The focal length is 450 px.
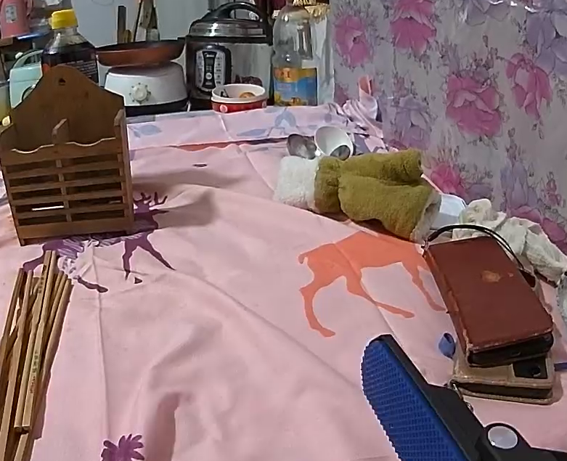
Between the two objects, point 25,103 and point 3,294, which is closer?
point 3,294

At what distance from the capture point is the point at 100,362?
308 mm

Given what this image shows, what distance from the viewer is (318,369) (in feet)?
1.02

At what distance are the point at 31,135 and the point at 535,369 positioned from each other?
0.56 metres

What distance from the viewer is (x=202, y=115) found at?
0.93 metres

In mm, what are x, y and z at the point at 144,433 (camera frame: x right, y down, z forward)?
(-81, 128, 250)

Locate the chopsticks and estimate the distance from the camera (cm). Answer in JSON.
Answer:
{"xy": [28, 353], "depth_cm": 30.1}

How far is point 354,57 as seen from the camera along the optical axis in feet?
2.79

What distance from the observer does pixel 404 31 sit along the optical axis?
2.179 feet

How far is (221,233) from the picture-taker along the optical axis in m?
0.49

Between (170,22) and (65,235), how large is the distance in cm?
219.1

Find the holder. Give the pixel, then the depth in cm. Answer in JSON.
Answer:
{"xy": [68, 179], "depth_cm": 45.2}

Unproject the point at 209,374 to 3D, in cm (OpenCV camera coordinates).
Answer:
(-5.0, 10.4, 30.9)

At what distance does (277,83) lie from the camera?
0.98 m

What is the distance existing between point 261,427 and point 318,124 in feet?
2.19

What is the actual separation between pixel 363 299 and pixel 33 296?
308mm

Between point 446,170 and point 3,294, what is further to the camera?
point 446,170

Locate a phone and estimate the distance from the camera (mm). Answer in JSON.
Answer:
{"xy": [496, 310], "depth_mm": 318}

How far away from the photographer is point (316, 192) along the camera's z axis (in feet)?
1.68

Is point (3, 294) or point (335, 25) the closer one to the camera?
point (3, 294)
